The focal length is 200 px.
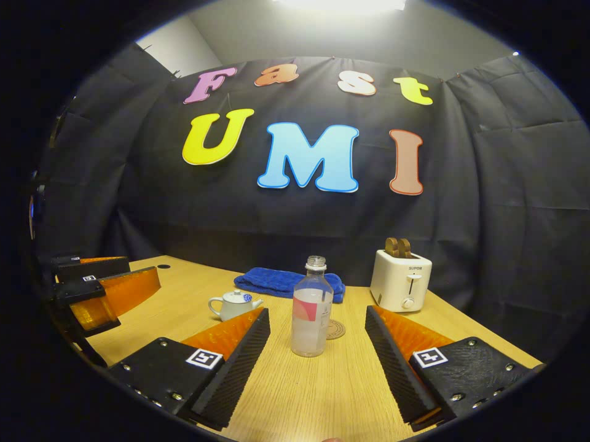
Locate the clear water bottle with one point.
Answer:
(310,316)

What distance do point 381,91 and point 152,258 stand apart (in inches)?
55.88

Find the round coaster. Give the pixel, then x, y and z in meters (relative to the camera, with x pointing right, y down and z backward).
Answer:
[336, 329], at (0.080, 0.258, -0.340)

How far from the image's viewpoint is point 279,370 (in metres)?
0.21

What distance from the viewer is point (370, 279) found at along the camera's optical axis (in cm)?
64.1

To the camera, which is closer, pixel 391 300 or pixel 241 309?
pixel 241 309

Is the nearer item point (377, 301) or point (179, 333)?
point (179, 333)

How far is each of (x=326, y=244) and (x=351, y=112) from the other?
2.158 feet

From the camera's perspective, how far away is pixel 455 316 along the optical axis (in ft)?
1.05

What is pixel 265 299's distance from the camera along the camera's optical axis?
1.630ft

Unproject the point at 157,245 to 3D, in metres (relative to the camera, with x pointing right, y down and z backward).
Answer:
(-0.622, 0.115, -0.708)

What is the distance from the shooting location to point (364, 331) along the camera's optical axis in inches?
13.10

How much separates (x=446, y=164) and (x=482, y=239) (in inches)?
15.78

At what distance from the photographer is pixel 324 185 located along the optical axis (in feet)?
2.23

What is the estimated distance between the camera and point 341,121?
70.8 centimetres

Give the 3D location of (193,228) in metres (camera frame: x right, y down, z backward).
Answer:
(-0.434, 0.033, -0.748)

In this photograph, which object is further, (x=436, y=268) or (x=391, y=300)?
(x=436, y=268)

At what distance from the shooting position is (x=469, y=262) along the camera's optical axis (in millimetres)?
541

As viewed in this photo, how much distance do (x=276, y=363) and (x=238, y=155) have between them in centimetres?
76.6
